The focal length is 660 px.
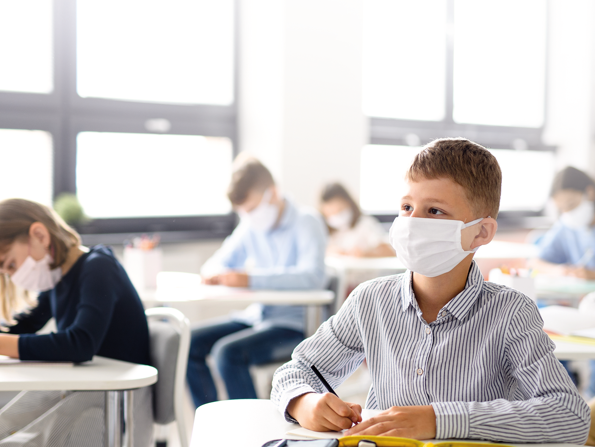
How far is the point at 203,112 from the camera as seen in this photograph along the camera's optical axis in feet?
14.5

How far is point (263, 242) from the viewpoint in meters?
3.28

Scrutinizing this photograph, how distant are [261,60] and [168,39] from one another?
0.63 meters

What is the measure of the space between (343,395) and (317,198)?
138 centimetres

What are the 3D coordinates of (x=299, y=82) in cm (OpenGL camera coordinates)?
(1, 94, -438)

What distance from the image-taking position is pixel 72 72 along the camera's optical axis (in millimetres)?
3874

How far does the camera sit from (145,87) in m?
4.18

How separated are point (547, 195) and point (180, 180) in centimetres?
372

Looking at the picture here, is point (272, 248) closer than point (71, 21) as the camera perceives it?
Yes

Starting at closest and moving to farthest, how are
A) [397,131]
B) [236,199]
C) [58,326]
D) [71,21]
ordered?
1. [58,326]
2. [236,199]
3. [71,21]
4. [397,131]

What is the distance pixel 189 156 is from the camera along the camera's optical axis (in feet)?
14.4

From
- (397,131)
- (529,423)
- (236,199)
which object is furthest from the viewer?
(397,131)

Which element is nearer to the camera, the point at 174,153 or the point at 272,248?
the point at 272,248

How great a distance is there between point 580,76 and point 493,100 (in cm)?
79

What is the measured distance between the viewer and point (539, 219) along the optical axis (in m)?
6.16

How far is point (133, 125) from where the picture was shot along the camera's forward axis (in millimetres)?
4093

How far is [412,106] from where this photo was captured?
5.51 m

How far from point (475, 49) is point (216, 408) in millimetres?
5300

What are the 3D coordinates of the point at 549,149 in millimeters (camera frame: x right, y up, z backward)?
(2368, 693, -6157)

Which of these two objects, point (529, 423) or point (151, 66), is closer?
point (529, 423)

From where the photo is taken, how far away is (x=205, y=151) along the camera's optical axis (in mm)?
4458

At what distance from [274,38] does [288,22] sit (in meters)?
0.14

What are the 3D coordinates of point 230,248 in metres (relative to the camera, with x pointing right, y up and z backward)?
(-0.35, -0.13, -3.37)
